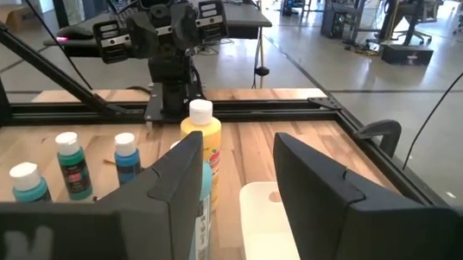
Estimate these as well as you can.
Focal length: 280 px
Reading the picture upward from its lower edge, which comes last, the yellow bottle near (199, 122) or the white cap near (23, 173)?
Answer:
The yellow bottle
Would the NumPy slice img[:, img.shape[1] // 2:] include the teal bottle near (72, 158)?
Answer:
No
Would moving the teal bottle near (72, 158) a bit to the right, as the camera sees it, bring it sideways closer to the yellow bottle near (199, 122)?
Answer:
Yes
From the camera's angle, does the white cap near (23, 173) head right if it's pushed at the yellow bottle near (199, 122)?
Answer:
Yes
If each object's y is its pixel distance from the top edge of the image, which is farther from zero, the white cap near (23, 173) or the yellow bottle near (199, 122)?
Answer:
The white cap
